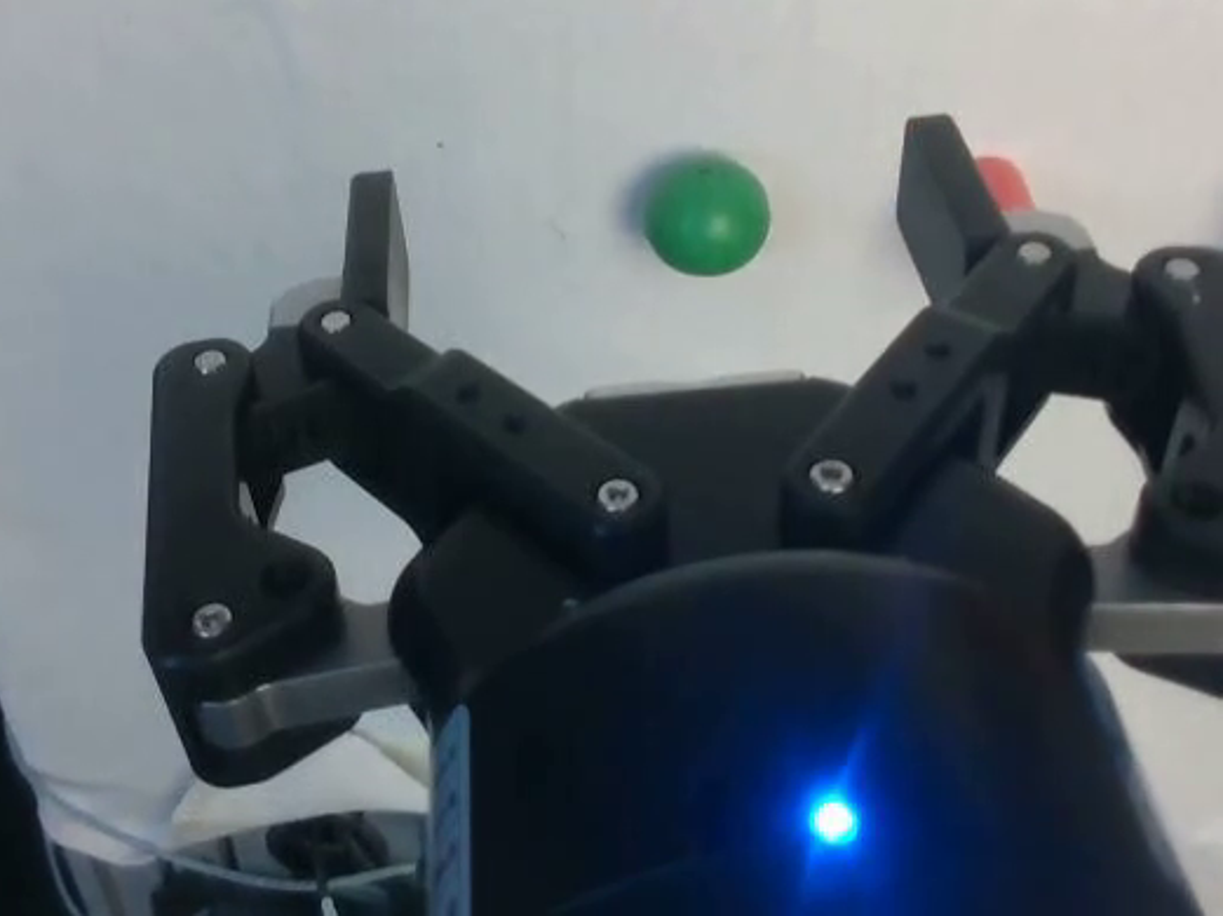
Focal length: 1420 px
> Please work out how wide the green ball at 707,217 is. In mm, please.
~42 mm
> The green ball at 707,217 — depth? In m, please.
~0.492 m
